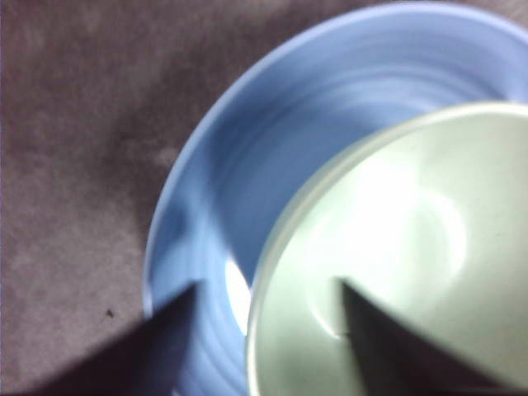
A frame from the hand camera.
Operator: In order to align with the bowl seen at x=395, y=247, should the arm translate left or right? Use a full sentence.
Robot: From the hand's current position, the bowl seen at x=395, y=247 is to the right.
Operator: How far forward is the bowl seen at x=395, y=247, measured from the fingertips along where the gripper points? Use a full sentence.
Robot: The remaining forward travel before the fingers are even with the bowl seen at x=395, y=247 is 0.040 metres.
